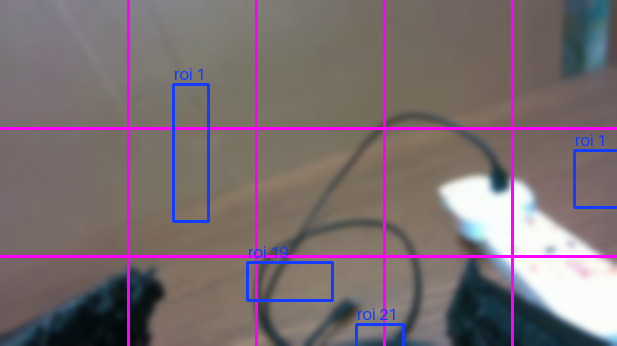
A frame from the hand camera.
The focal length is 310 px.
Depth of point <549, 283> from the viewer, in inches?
9.2 inches
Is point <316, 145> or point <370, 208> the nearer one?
point <370, 208>
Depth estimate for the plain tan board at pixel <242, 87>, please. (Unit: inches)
22.9 inches
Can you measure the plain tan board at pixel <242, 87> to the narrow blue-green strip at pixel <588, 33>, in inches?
24.8 inches
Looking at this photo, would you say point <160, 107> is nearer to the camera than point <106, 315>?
no
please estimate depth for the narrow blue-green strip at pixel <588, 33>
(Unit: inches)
21.9 inches
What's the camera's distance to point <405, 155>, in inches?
21.0 inches
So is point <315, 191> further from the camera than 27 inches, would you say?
no
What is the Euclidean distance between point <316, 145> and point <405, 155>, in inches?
7.1 inches
